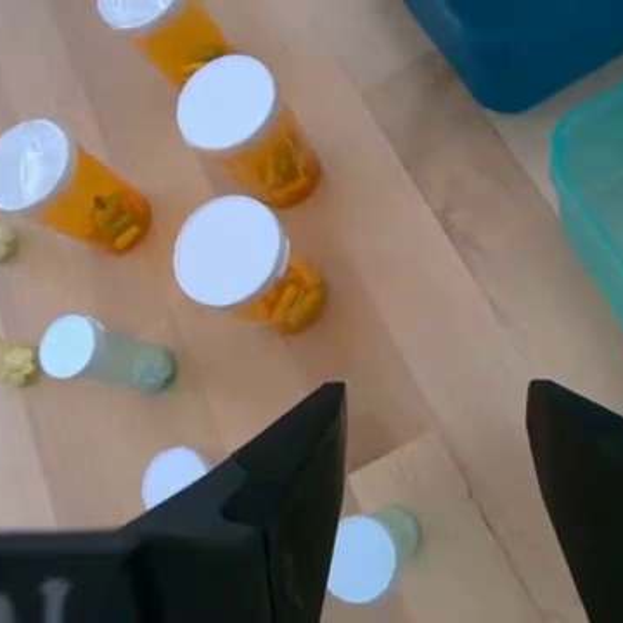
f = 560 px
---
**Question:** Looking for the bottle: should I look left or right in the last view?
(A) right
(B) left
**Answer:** (B)

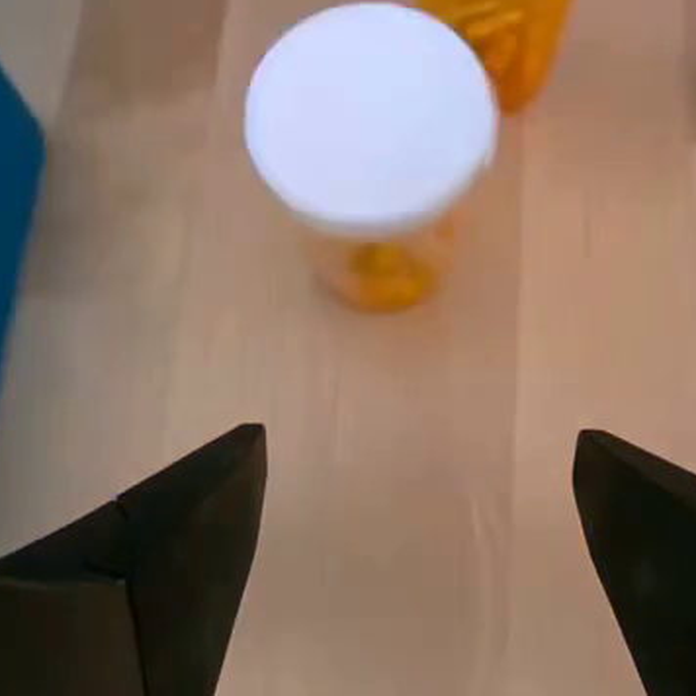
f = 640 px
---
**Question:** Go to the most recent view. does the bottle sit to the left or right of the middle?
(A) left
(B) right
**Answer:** (B)

